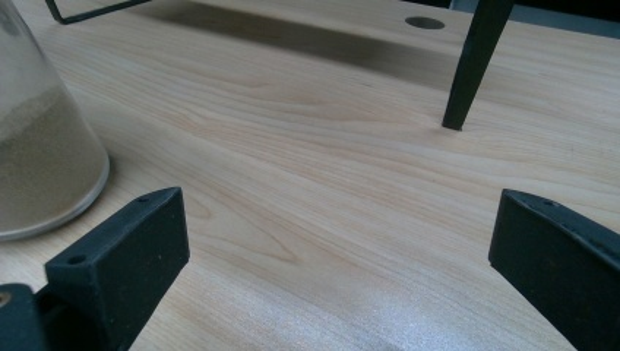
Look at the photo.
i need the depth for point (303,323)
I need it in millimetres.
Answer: 93mm
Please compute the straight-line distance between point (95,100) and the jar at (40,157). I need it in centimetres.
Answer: 8.8cm
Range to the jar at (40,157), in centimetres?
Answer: 9.8cm
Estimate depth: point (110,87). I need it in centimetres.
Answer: 18.3cm
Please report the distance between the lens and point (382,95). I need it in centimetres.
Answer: 19.3cm
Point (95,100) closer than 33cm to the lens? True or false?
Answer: true
